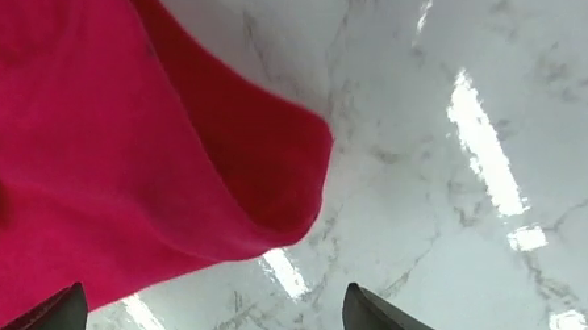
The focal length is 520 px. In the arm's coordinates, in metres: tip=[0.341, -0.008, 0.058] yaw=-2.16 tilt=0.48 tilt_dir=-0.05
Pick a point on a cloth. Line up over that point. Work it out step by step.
Cloth: at (21, 134)
Going straight down, the gripper lands at: (247, 228)
Error right in the image ~ -0.077 m
Error up in the image ~ 0.035 m
Image right, in the arm's axes = (cos(yaw), sin(yaw)) = (cos(-2.16), sin(-2.16)) = (-0.556, -0.831)
Image up, in the arm's axes = (-sin(yaw), cos(yaw)) = (0.831, -0.556)
Move = error right * image right + error up * image up = -0.077 * (-0.556, -0.831) + 0.035 * (0.831, -0.556) = (0.072, 0.045) m
New position = tip + move = (0.341, -0.008) + (0.072, 0.045) = (0.413, 0.037) m
Length of the move = sqrt(0.072**2 + 0.045**2) = 0.085 m
Lined up before the move (within 0.02 m)? 0.085 >= 0.02, so no
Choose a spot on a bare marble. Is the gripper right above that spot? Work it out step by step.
Bare marble: at (463, 44)
Going straight down, the gripper lands at: (247, 228)
Error right in the image ~ 0.062 m
Error up in the image ~ 0.067 m
Image right, in the arm's axes = (cos(yaw), sin(yaw)) = (cos(-2.16), sin(-2.16)) = (-0.556, -0.831)
Image up, in the arm's axes = (-sin(yaw), cos(yaw)) = (0.831, -0.556)
Move = error right * image right + error up * image up = 0.062 * (-0.556, -0.831) + 0.067 * (0.831, -0.556) = (0.021, -0.089) m
New position = tip + move = (0.341, -0.008) + (0.021, -0.089) = (0.362, -0.097) m
Length of the move = sqrt(0.021**2 + (-0.089)**2) = 0.091 m
Lined up (within 0.02 m)? 0.091 >= 0.02, so no
